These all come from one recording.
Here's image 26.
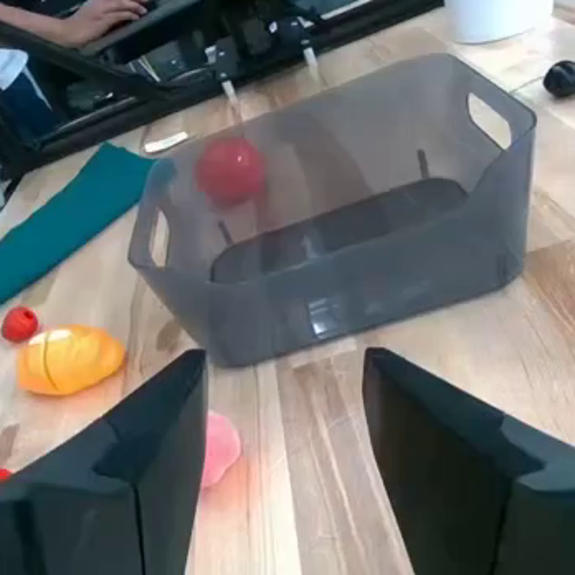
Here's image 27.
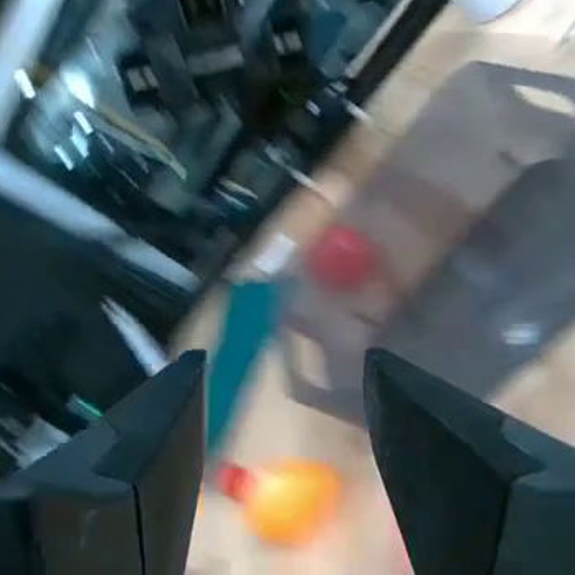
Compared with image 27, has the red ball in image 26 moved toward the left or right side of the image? Left.
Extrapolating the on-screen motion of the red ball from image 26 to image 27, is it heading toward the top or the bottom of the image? The bottom.
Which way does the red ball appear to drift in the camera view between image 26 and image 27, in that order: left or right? Right.
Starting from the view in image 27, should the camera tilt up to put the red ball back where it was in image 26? No.
